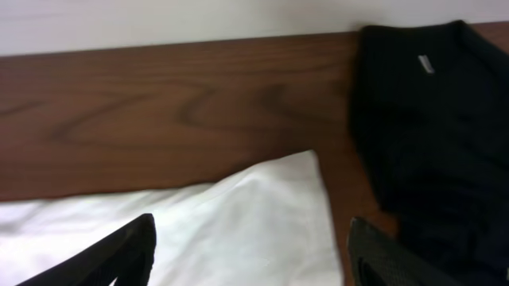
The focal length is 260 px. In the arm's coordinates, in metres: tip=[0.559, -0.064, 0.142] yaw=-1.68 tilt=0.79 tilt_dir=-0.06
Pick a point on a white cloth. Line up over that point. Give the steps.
White cloth: pixel (244, 230)
Where the gripper would land: (259, 238)
Gap right in the picture ≈ -0.014 m
Gap up in the picture ≈ 0.007 m
Picture right, in the arm's axes = (cos(yaw), sin(yaw)) = (cos(-1.68), sin(-1.68)) = (-0.109, -0.994)
Picture up, in the arm's axes = (-sin(yaw), cos(yaw)) = (0.994, -0.109)
Move = gap right · picture right + gap up · picture up = -0.014 · (-0.109, -0.994) + 0.007 · (0.994, -0.109) = (0.008, 0.013) m
Target = tip + move = (0.559, -0.064) + (0.008, 0.013) = (0.567, -0.051) m
Distance to move = √(0.008² + 0.013²) = 0.015 m
Lined up already (within 0.02 m)? 0.015 < 0.02, so yes
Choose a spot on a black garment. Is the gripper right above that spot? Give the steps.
Black garment: pixel (430, 116)
Where the gripper would land: (259, 238)
Gap right in the picture ≈ 0.152 m
Gap up in the picture ≈ 0.101 m
Picture right, in the arm's axes = (cos(yaw), sin(yaw)) = (cos(-1.68), sin(-1.68)) = (-0.109, -0.994)
Picture up, in the arm's axes = (-sin(yaw), cos(yaw)) = (0.994, -0.109)
Move = gap right · picture right + gap up · picture up = 0.152 · (-0.109, -0.994) + 0.101 · (0.994, -0.109) = (0.084, -0.162) m
Target = tip + move = (0.559, -0.064) + (0.084, -0.162) = (0.643, -0.226) m
Distance to move = √(0.084² + (-0.162)²) = 0.182 m
Lined up (within 0.02 m)? 0.182 ≥ 0.02, so no
